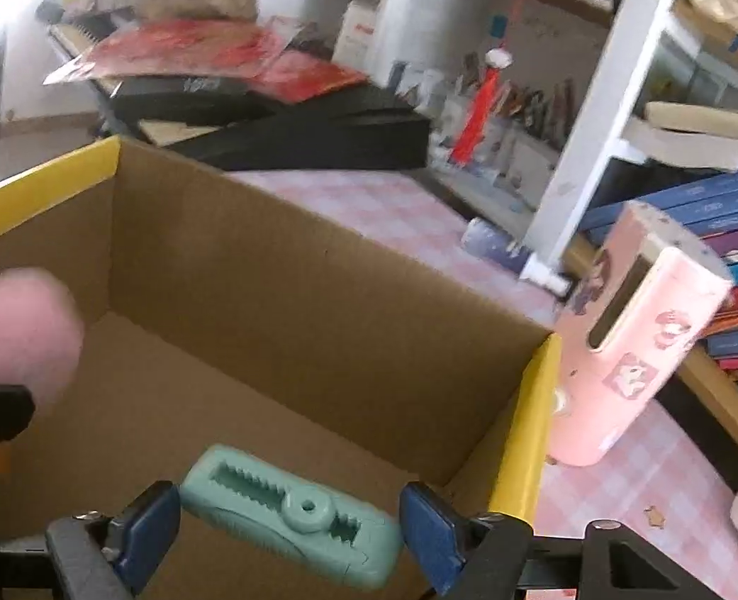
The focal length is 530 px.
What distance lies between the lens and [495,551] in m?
0.08

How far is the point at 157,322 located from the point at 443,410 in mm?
169

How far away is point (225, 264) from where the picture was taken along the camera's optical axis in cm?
25.4

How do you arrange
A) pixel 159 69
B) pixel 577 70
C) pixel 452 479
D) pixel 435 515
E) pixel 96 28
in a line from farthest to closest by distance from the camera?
pixel 96 28, pixel 577 70, pixel 159 69, pixel 452 479, pixel 435 515

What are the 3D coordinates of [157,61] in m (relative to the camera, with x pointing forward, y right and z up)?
(0.673, -0.292, 0.358)

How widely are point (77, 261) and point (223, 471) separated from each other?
0.17 m

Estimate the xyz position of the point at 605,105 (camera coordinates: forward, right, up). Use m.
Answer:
(0.437, 0.225, 0.185)

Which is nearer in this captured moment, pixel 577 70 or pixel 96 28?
pixel 577 70

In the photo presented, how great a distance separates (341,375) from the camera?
0.26m

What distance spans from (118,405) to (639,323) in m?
0.28

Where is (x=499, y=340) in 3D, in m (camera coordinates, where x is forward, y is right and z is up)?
(0.221, 0.056, -0.016)

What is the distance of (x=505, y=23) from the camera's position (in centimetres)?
80.5

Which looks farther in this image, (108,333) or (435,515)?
(108,333)

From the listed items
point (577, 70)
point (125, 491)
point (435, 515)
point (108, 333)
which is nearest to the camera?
point (435, 515)

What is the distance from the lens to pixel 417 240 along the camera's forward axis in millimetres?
510

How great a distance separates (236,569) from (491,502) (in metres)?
0.12

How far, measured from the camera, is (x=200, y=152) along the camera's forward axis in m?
0.51

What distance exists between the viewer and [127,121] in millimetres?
538

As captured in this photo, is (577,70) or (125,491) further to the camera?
(577,70)

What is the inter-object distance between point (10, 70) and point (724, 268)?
8.445ft

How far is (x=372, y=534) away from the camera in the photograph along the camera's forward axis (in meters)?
0.12

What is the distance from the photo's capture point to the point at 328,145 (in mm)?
590

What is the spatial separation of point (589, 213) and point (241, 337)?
411mm
